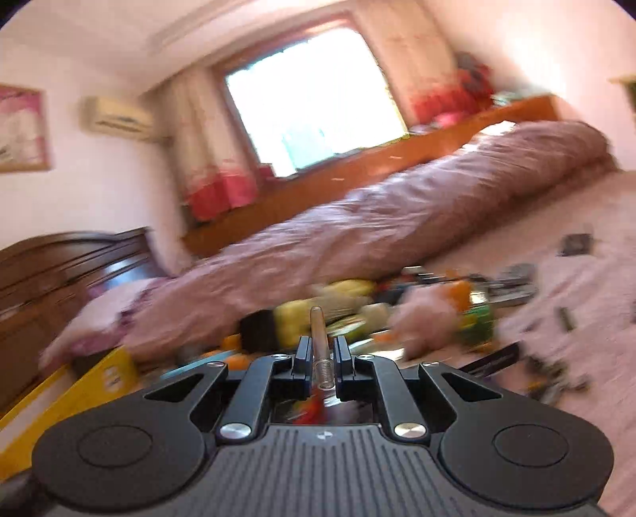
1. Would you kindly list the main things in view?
Gripper, bed, headboard, window, curtains, air conditioner, framed picture, assorted small items
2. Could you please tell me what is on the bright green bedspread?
The bedspread is pink; assorted small items are on it.
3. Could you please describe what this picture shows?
A black gripper faces a pink-covered bed strewn with small items, in a bedroom with a bright window and an air conditioner on the wall.
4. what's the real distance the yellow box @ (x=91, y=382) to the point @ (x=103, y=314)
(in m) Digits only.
0.39
